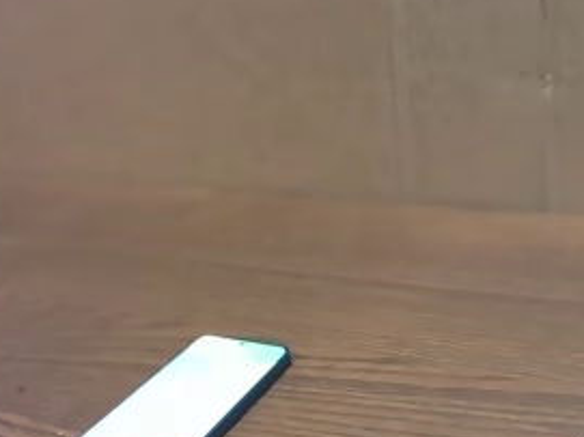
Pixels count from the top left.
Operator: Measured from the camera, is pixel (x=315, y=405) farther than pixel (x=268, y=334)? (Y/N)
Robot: N
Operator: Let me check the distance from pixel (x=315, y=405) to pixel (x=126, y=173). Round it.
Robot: 0.54 metres
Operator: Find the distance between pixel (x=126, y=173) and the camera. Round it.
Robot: 0.90 metres
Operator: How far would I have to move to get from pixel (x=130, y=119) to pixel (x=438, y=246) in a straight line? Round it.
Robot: 0.43 metres
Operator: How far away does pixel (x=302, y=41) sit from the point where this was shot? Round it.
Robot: 0.70 metres
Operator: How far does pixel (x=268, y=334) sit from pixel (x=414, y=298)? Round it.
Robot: 0.11 metres
